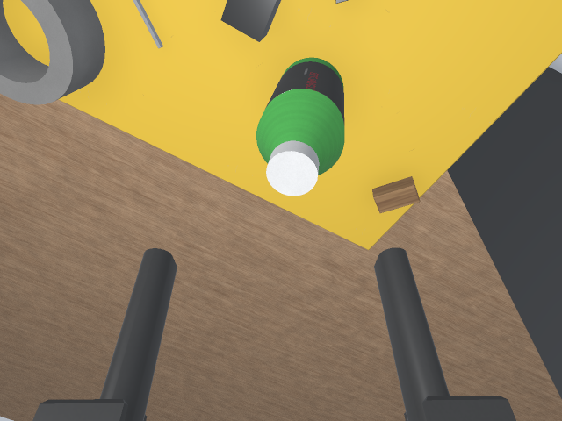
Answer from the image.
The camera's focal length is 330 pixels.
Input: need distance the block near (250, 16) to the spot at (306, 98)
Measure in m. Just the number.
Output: 0.09
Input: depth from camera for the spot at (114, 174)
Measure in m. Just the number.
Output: 1.25
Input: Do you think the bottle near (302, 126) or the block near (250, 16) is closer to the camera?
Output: bottle
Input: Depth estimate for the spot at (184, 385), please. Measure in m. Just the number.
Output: 2.26
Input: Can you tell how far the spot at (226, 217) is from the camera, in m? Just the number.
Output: 1.29
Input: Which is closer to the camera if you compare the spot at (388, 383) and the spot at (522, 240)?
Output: spot at (522, 240)
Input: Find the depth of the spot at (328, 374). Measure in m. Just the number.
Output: 1.90
